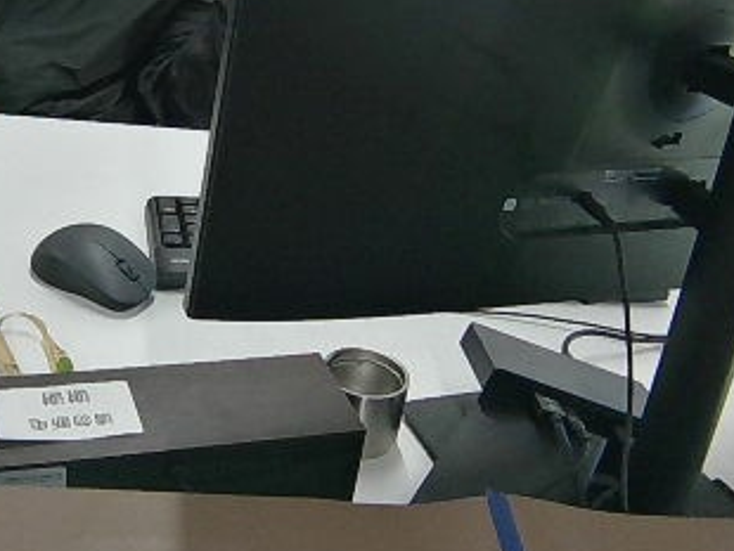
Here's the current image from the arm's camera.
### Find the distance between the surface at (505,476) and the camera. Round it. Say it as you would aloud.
sixty-eight centimetres

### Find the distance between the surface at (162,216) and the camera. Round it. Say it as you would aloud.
ninety-three centimetres

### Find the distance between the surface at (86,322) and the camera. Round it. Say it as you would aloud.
eighty-one centimetres

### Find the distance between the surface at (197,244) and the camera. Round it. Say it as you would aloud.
fifty-seven centimetres

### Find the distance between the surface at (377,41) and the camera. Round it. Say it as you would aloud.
fifty-three centimetres

